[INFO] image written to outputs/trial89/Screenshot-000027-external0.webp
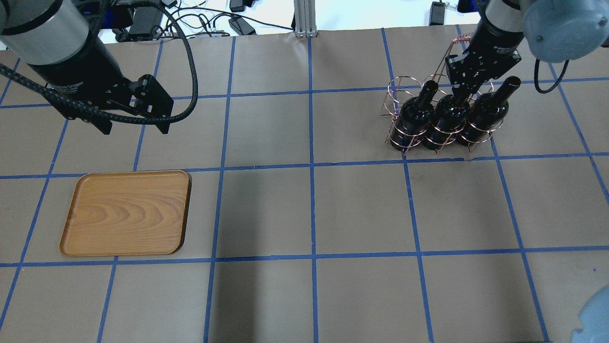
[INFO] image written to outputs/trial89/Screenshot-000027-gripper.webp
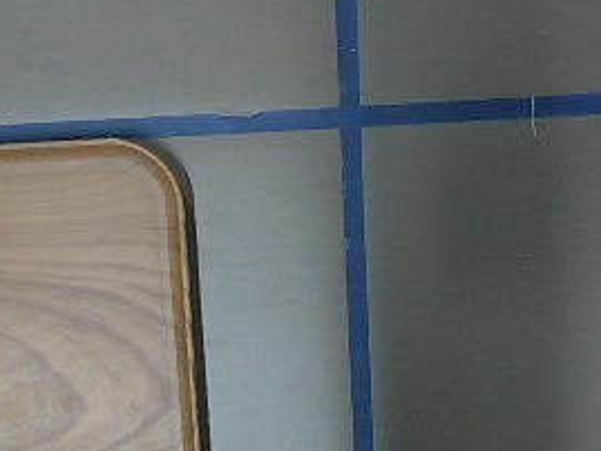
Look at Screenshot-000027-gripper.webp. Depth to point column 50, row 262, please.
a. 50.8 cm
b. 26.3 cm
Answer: a.
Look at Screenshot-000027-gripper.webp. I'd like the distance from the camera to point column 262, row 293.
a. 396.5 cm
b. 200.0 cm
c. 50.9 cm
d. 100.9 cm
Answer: c.
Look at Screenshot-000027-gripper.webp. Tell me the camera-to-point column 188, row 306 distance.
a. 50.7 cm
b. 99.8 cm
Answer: a.
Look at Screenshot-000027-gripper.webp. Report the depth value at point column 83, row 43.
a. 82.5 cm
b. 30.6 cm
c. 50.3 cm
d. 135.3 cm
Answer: c.
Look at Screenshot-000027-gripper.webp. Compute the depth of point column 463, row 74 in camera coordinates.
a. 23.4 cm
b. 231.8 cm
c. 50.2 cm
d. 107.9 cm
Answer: c.
